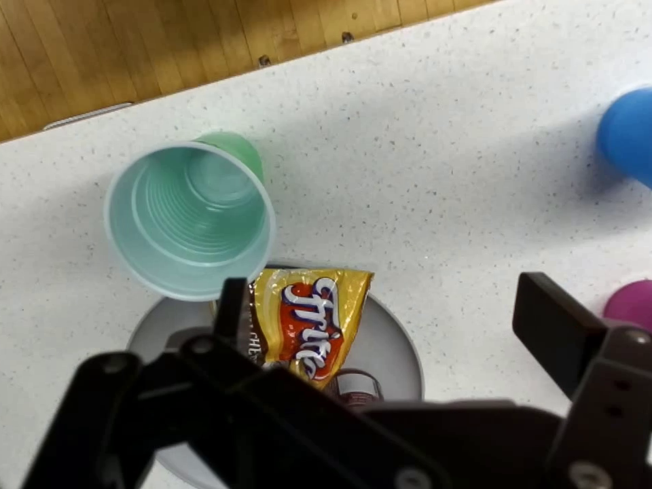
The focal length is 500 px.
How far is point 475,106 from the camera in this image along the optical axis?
35.9cm

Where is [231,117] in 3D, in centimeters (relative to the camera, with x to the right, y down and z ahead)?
(-6.9, -9.2, 35.5)

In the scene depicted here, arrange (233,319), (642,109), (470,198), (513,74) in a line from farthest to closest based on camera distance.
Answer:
(470,198), (513,74), (642,109), (233,319)

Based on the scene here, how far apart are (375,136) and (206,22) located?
91.6cm

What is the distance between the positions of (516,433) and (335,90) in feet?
0.98

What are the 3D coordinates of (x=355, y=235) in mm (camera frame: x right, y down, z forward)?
(23, -7, 395)

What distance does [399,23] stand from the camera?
113.8 cm

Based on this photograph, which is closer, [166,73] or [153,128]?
[153,128]

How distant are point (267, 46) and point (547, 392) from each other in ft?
3.15

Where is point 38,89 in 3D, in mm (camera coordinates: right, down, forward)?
(-699, -378, 1153)

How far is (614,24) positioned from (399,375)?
12.03 inches

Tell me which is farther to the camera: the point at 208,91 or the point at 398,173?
the point at 398,173

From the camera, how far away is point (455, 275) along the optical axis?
0.41 metres

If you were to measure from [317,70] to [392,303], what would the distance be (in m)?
0.20

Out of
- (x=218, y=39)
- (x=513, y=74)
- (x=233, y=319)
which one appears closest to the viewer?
(x=233, y=319)

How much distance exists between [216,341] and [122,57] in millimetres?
1211

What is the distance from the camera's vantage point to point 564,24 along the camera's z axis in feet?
1.12

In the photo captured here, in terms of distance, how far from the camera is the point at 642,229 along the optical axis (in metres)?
0.40

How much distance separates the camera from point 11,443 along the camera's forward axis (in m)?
0.47

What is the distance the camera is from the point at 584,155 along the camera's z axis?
376mm

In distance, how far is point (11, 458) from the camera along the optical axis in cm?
47.8

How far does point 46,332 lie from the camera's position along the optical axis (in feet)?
1.38

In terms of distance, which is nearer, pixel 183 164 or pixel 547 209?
pixel 183 164
